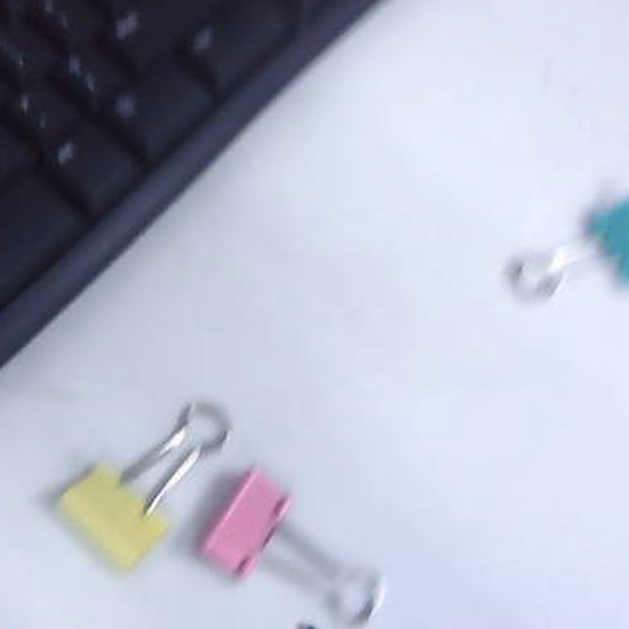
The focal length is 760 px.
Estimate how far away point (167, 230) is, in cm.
23.0
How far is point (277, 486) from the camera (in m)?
0.205
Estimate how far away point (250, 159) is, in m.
0.242
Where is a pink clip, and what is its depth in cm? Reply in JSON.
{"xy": [245, 525], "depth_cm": 19.6}
